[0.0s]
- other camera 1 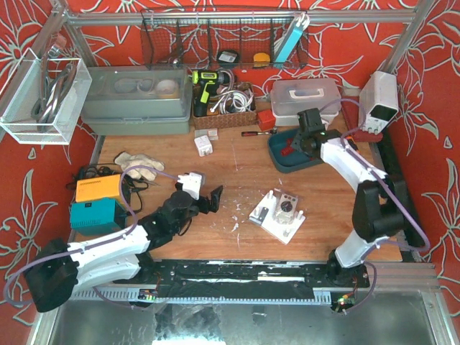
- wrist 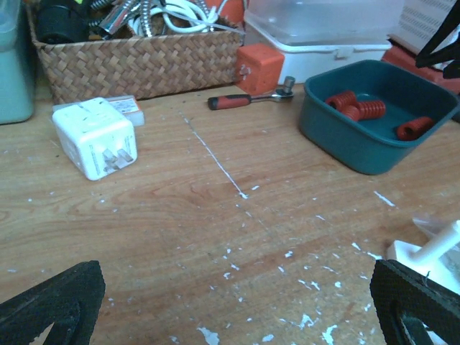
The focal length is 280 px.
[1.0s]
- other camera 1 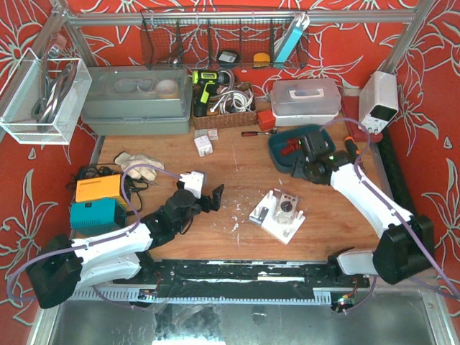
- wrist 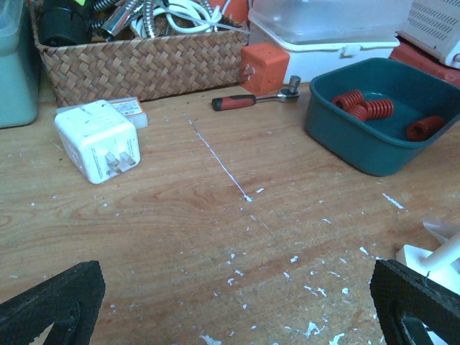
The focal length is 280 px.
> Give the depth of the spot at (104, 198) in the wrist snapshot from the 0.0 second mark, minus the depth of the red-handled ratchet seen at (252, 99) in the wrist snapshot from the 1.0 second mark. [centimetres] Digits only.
-14.3
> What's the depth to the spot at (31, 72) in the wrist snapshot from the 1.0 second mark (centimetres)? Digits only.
32.9
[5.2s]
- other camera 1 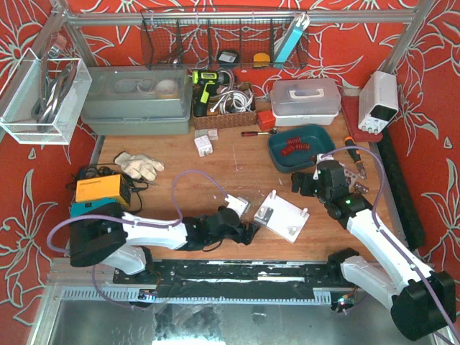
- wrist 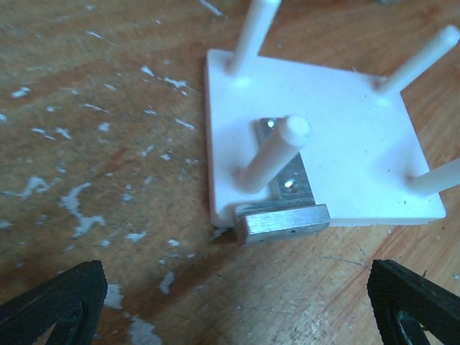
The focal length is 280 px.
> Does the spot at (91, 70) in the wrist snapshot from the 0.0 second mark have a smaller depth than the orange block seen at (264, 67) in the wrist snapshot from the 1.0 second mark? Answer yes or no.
yes
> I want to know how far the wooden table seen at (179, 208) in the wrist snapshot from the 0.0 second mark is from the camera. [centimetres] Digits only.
27.9
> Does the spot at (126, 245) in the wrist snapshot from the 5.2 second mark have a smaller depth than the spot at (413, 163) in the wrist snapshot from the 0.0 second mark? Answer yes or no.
yes
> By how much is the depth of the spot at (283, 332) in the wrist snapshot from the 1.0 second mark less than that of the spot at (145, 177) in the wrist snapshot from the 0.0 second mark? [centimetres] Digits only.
9.1
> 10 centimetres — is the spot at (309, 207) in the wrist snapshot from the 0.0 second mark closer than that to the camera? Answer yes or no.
no
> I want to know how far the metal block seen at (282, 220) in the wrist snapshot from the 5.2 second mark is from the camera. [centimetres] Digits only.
13.0
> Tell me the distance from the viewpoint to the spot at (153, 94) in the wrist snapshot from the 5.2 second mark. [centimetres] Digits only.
18.1
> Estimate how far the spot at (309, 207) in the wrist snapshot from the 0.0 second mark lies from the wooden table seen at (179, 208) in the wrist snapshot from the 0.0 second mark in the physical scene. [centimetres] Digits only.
13.8
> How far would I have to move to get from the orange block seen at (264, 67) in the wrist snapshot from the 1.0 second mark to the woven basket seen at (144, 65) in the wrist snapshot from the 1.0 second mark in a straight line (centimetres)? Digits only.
17.3
